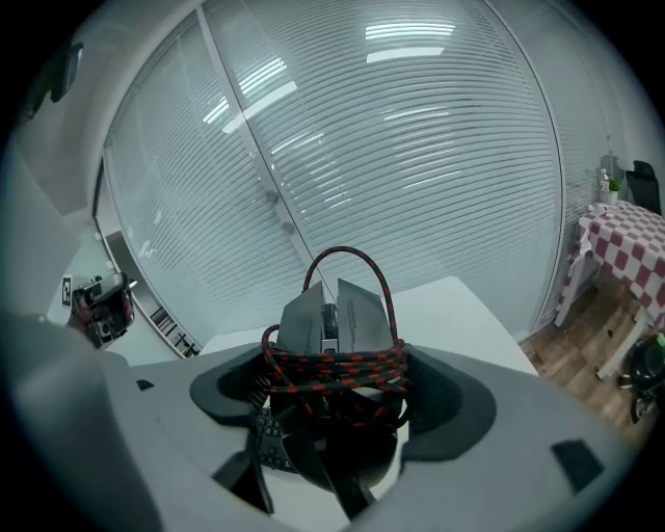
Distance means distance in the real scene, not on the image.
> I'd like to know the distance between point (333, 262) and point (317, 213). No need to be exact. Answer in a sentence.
The estimated distance from point (317, 213) to point (333, 262) is 0.16 m.
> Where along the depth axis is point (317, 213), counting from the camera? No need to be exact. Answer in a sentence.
The depth of point (317, 213) is 0.45 m.
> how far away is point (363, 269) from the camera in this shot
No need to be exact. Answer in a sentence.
Point (363, 269) sits 0.52 m from the camera.
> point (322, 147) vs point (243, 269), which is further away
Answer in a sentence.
From the camera's viewpoint, the farther of point (322, 147) and point (243, 269) is point (243, 269).
